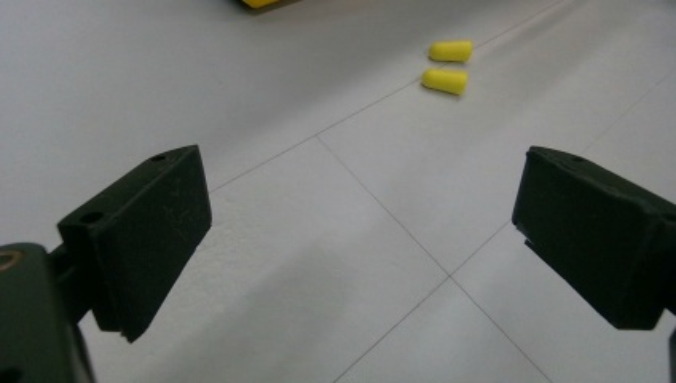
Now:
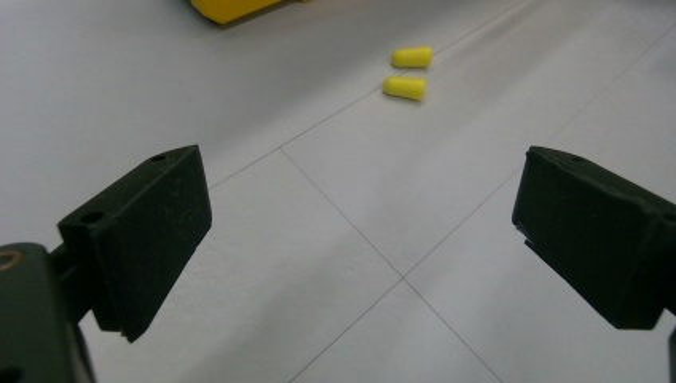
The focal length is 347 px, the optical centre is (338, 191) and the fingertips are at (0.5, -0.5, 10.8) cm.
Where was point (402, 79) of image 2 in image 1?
[442, 72]
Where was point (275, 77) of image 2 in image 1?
[309, 64]
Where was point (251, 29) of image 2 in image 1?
[284, 16]
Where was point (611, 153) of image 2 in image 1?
[660, 158]
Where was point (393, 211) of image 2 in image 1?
[434, 204]
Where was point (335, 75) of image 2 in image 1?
[372, 66]
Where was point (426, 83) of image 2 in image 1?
[468, 77]
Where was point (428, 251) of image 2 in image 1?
[473, 247]
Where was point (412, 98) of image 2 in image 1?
[451, 91]
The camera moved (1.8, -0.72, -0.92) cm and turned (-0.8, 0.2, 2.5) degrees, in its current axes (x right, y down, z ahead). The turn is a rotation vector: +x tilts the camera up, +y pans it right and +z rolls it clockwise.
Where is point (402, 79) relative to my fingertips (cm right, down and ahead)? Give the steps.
In image 1: (442, 72)
Lens distortion: small
Corrected for the turn = (442, 72) rotated by (0.8, -0.2, -2.5) degrees = (436, 62)
Disparity in x = 436 - 402 = 34 px
Pixels from centre = 436 - 338 = 98 px
Depth = (focal length * move right - pixels from centre * move ahead) / disparity = (347 * 1.8 - 98 * (-0.92)) / 34 = (624.6 - (-90.16)) / 34 = 714.76 / 34 = 21.0 cm
Right of the camera = (x - centre x) * depth / focal length = (402 - 338) * 21.0 / 347 = 3.9 cm
Down from the camera = (y - centre y) * depth / focal length = (79 - 191) * 21.0 / 347 = -6.8 cm
Offset = (right, down, depth) - fingertips = (3.9, -6.8, 21.0) - (0.5, -0.5, 10.8) = (3.4, -6.3, 10.2) cm
Is that point where the fingertips would close? no
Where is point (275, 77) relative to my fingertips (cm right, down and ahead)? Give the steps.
In image 1: (309, 64)
Lens distortion: small
Corrected for the turn = (309, 64) rotated by (0.8, -0.2, -2.5) degrees = (302, 60)
Disparity in x = 302 - 275 = 27 px
Pixels from centre = 302 - 338 = -36 px
Depth = (focal length * move right - pixels from centre * move ahead) / disparity = (347 * 1.8 - (-36) * (-0.92)) / 27 = (624.6 - 33.12) / 27 = 591.48 / 27 = 21.9 cm
Right of the camera = (x - centre x) * depth / focal length = (275 - 338) * 21.9 / 347 = -4.0 cm
Down from the camera = (y - centre y) * depth / focal length = (77 - 191) * 21.9 / 347 = -7.2 cm
Offset = (right, down, depth) - fingertips = (-4.0, -7.2, 21.9) - (0.5, -0.5, 10.8) = (-4.5, -6.7, 11.1) cm
Is that point where the fingertips would close? no
